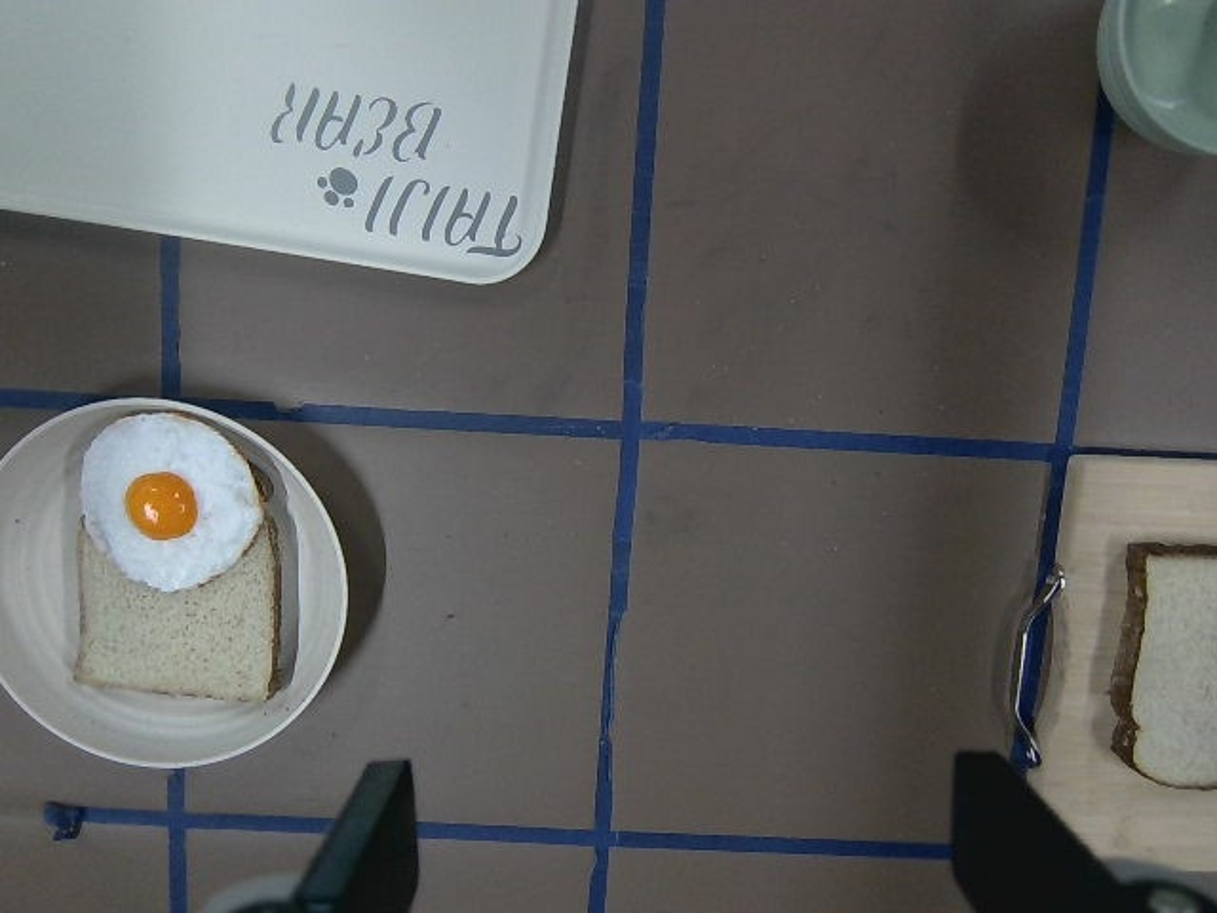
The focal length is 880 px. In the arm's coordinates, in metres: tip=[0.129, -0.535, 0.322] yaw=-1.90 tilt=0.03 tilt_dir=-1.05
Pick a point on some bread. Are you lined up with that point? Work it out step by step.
Bread: pixel (1164, 676)
Going straight down, the gripper lands at: (624, 510)
Error right in the image ≈ 0.290 m
Error up in the image ≈ -0.095 m
Image right, in the arm's axes = (cos(yaw), sin(yaw)) = (cos(-1.90), sin(-1.90)) = (-0.323, -0.946)
Image up, in the arm's axes = (-sin(yaw), cos(yaw)) = (0.946, -0.323)
Move = error right × image right + error up × image up = 0.290 × (-0.323, -0.946) + (-0.095) × (0.946, -0.323) = (-0.184, -0.244) m
New position = tip + move = (0.129, -0.535) + (-0.184, -0.244) = (-0.055, -0.779) m
Length of the move = √((-0.184)² + (-0.244)²) = 0.306 m
Lined up (within 0.02 m)? 0.306 ≥ 0.02, so no
